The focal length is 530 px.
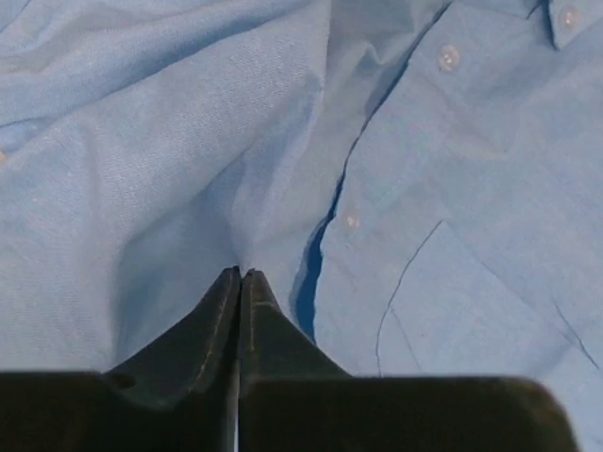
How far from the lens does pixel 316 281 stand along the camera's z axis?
0.703 ft

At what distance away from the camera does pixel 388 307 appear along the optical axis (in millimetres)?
225

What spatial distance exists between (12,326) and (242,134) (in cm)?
10.5

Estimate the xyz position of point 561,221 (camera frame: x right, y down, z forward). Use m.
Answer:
(0.119, -0.002, 0.252)

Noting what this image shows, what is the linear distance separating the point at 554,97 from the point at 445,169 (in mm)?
65

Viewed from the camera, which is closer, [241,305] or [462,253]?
[241,305]

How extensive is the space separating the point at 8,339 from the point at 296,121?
0.123 metres

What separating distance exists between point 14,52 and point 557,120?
0.720 ft

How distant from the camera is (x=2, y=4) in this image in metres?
0.156

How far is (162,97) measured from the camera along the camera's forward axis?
154 millimetres

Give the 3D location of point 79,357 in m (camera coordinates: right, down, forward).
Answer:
(-0.077, 0.046, 0.181)

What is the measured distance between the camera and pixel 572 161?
249 mm

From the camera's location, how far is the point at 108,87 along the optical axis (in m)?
0.161

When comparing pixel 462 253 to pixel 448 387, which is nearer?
pixel 448 387

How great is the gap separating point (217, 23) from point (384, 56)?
0.288 ft

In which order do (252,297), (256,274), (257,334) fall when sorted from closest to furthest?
1. (257,334)
2. (252,297)
3. (256,274)

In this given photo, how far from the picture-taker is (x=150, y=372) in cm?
7.8

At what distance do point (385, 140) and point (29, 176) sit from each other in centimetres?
12.7

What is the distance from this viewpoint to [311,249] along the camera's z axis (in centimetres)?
21.7

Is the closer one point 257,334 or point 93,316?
point 257,334

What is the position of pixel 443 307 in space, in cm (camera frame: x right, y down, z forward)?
(6.2, 3.5, 23.9)

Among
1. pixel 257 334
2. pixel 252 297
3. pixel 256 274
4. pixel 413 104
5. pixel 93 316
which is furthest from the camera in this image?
pixel 413 104

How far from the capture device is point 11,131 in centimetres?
16.6
